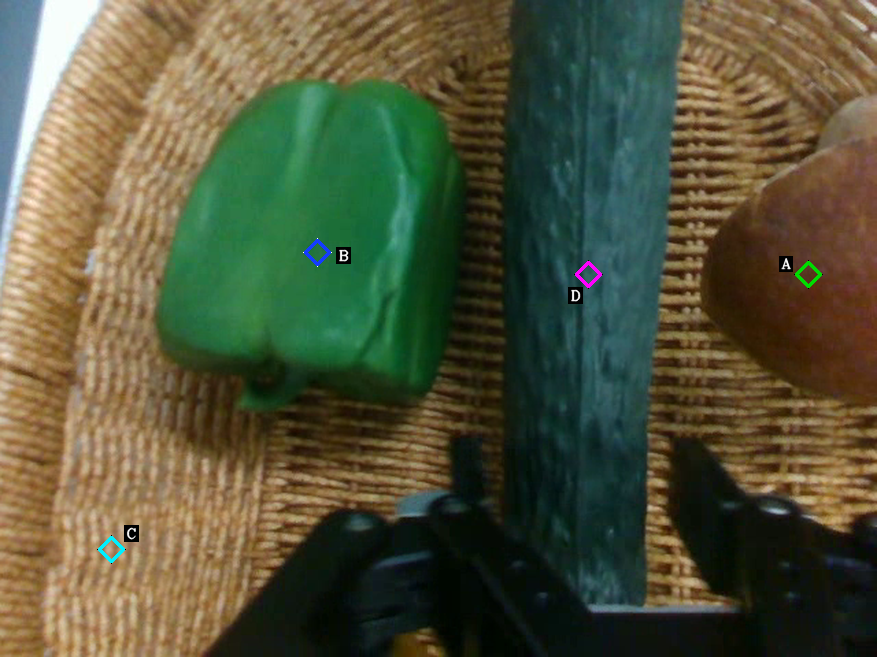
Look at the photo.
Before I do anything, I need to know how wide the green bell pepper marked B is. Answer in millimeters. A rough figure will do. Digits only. 75
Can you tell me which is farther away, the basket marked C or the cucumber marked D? basket
